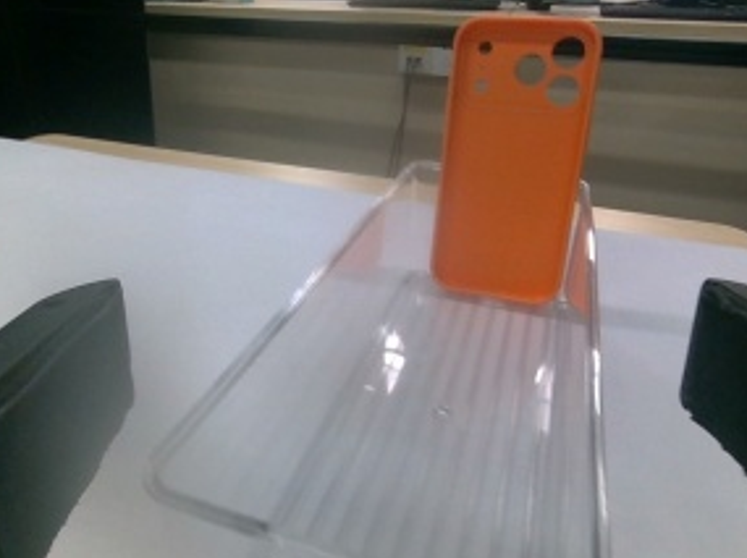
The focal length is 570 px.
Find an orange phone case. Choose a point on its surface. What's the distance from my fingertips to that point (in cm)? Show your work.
Where the fingertips would meet: pixel (397, 291), depth ≈ 11.2 cm
Orange phone case: pixel (512, 158), depth ≈ 31.4 cm
Ahead = object depth - fingertip depth = 31.4 - 11.2 = 20.2 cm
Right of the fingertips ≈ 7.9 cm
Down from the fingertips ≈ -6.2 cm
Straight-line distance = √(ahead² + right² + down²) = √(20.2² + 7.9² + (-6.2)²) = 22.6 cm
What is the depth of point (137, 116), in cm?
141.6
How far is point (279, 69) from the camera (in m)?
1.60
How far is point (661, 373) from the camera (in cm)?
27.5
